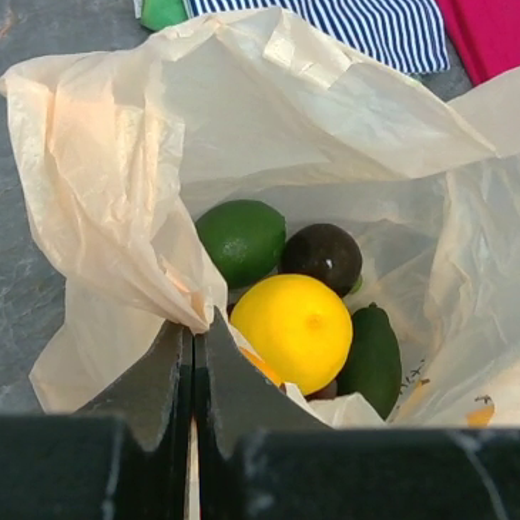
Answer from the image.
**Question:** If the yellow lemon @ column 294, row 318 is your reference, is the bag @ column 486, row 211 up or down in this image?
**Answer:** up

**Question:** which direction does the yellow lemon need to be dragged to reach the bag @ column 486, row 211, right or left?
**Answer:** right

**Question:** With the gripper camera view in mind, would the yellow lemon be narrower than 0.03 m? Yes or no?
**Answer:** No.

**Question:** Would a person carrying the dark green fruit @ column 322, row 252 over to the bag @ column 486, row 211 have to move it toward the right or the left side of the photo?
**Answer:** right

